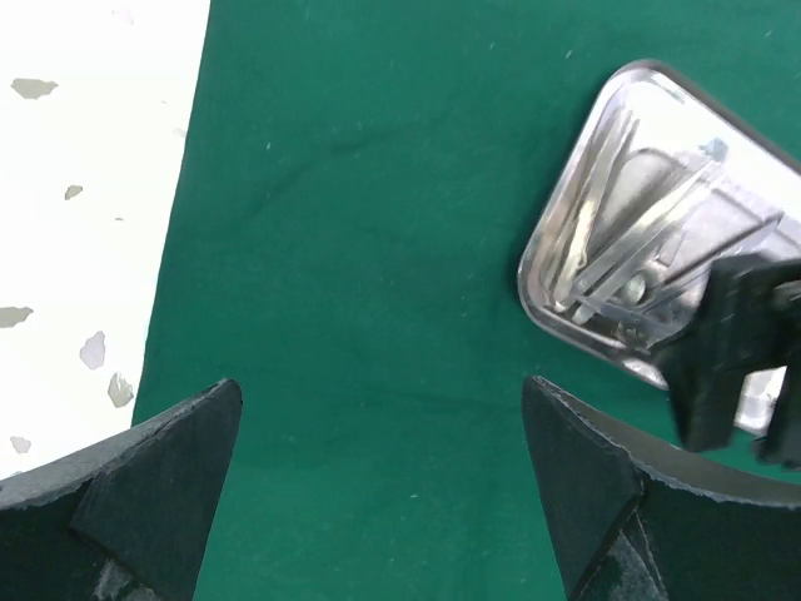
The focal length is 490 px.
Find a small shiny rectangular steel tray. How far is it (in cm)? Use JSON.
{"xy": [668, 188], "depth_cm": 29.6}
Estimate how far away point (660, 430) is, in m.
0.321
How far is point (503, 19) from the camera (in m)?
0.259
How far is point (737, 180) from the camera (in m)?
0.306
